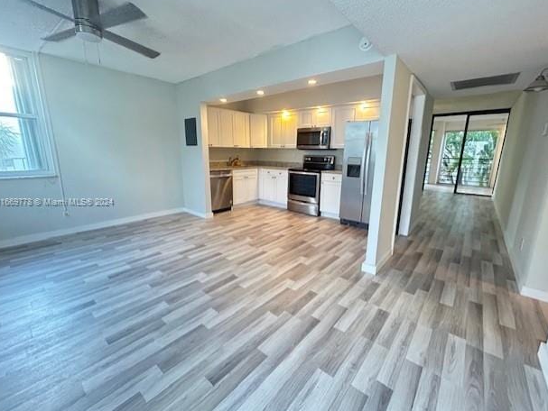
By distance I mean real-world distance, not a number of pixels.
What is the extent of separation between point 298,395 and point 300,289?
105 cm

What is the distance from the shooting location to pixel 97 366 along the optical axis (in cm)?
156

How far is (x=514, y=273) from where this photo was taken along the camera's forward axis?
8.87 feet

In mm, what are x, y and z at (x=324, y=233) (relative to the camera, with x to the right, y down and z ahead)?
(850, 471, 3954)

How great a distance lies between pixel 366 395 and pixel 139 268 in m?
2.59

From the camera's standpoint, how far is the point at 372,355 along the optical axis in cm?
163

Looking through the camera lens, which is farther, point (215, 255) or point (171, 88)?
point (171, 88)

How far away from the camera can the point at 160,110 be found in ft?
15.3

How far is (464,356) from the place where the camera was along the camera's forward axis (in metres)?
1.62

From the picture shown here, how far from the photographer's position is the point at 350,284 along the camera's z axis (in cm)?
248

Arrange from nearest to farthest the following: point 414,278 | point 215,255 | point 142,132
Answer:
1. point 414,278
2. point 215,255
3. point 142,132

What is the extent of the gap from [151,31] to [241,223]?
10.1ft

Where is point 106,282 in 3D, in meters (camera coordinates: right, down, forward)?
(-1.75, 0.80, 2.51)

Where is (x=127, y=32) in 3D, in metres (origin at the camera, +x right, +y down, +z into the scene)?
(-1.65, -1.96, 2.67)

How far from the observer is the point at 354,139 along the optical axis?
158 inches

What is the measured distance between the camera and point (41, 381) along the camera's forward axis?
4.79 ft

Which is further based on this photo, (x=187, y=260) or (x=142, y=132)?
(x=142, y=132)

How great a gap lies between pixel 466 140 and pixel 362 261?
24.3ft

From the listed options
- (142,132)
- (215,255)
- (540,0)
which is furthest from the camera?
(142,132)

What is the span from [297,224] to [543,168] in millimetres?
3208

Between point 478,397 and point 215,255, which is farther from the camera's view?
point 215,255

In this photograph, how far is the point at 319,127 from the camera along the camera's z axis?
195 inches

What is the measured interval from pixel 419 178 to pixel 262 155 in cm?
388
